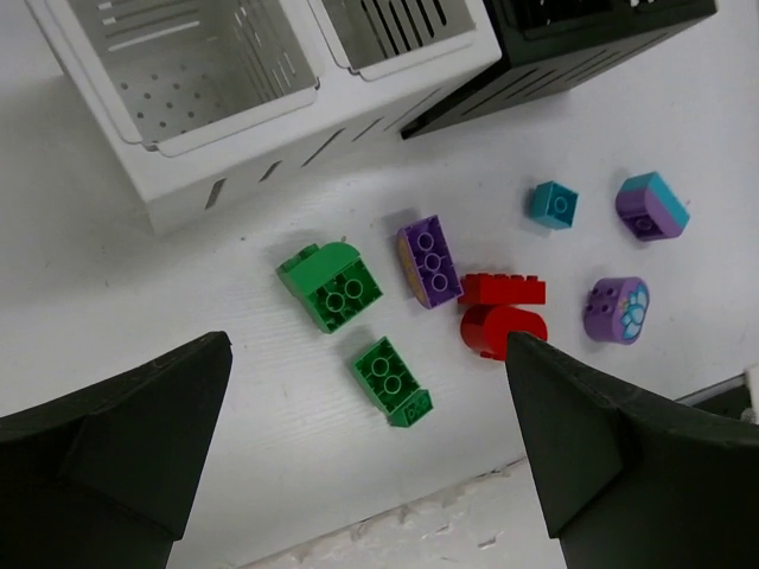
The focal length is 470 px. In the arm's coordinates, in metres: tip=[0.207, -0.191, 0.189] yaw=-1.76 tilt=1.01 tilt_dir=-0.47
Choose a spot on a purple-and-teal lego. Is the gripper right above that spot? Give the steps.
Purple-and-teal lego: pixel (649, 208)
Going straight down, the gripper lands at: (268, 330)
Error right in the picture ~ 0.337 m
Error up in the picture ~ 0.108 m
Picture right, in the arm's axes = (cos(yaw), sin(yaw)) = (cos(-1.76), sin(-1.76)) = (-0.188, -0.982)
Picture up, in the arm's axes = (-sin(yaw), cos(yaw)) = (0.982, -0.188)
Move = error right * picture right + error up * picture up = 0.337 * (-0.188, -0.982) + 0.108 * (0.982, -0.188) = (0.043, -0.351) m
New position = tip + move = (0.207, -0.191) + (0.043, -0.351) = (0.250, -0.542) m
Length of the move = sqrt(0.043**2 + (-0.351)**2) = 0.354 m
Lined up (within 0.02 m)? 0.354 >= 0.02, so no
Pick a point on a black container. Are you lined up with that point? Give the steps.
Black container: pixel (560, 44)
Going straight down, the gripper lands at: (268, 330)
Error right in the picture ~ 0.133 m
Error up in the picture ~ 0.157 m
Picture right, in the arm's axes = (cos(yaw), sin(yaw)) = (cos(-1.76), sin(-1.76)) = (-0.188, -0.982)
Picture up, in the arm's axes = (-sin(yaw), cos(yaw)) = (0.982, -0.188)
Move = error right * picture right + error up * picture up = 0.133 * (-0.188, -0.982) + 0.157 * (0.982, -0.188) = (0.129, -0.160) m
New position = tip + move = (0.207, -0.191) + (0.129, -0.160) = (0.336, -0.351) m
Length of the move = sqrt(0.129**2 + (-0.160)**2) = 0.206 m
Lined up (within 0.02 m)? 0.206 >= 0.02, so no
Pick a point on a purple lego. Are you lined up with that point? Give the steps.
Purple lego: pixel (618, 301)
Going straight down, the gripper lands at: (268, 330)
Error right in the picture ~ 0.296 m
Error up in the picture ~ 0.021 m
Picture right, in the arm's axes = (cos(yaw), sin(yaw)) = (cos(-1.76), sin(-1.76)) = (-0.188, -0.982)
Picture up, in the arm's axes = (-sin(yaw), cos(yaw)) = (0.982, -0.188)
Move = error right * picture right + error up * picture up = 0.296 * (-0.188, -0.982) + 0.021 * (0.982, -0.188) = (-0.035, -0.295) m
New position = tip + move = (0.207, -0.191) + (-0.035, -0.295) = (0.172, -0.486) m
Length of the move = sqrt((-0.035)**2 + (-0.295)**2) = 0.297 m
Lined up (within 0.02 m)? 0.297 >= 0.02, so no
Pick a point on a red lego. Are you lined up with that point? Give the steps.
Red lego: pixel (483, 289)
Going straight down, the gripper lands at: (268, 330)
Error right in the picture ~ 0.153 m
Error up in the picture ~ 0.028 m
Picture right, in the arm's axes = (cos(yaw), sin(yaw)) = (cos(-1.76), sin(-1.76)) = (-0.188, -0.982)
Picture up, in the arm's axes = (-sin(yaw), cos(yaw)) = (0.982, -0.188)
Move = error right * picture right + error up * picture up = 0.153 * (-0.188, -0.982) + 0.028 * (0.982, -0.188) = (-0.001, -0.156) m
New position = tip + move = (0.207, -0.191) + (-0.001, -0.156) = (0.206, -0.347) m
Length of the move = sqrt((-0.001)**2 + (-0.156)**2) = 0.156 m
Lined up (within 0.02 m)? 0.156 >= 0.02, so no
